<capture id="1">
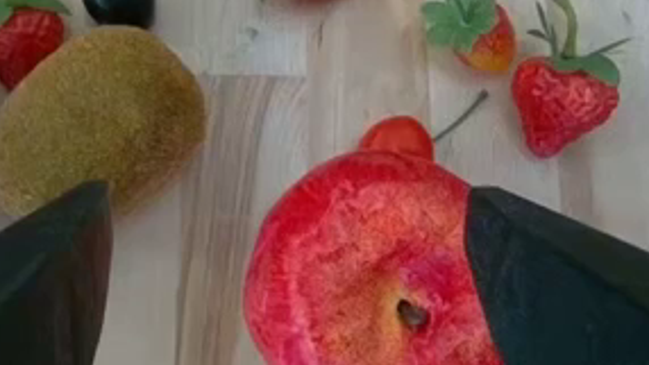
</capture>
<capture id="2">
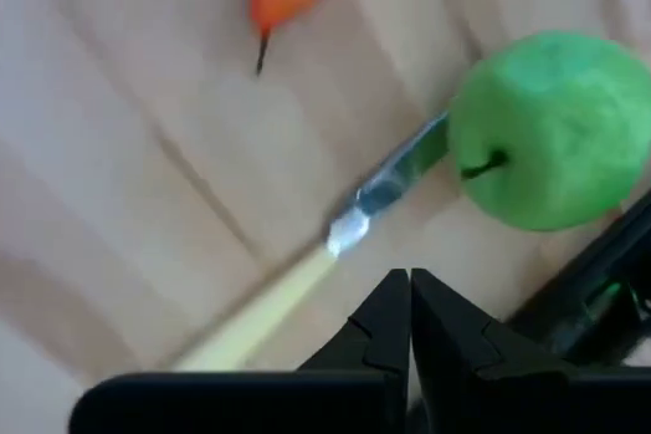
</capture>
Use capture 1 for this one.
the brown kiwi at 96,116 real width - 6.7 centimetres
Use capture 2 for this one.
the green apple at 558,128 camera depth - 13.1 centimetres
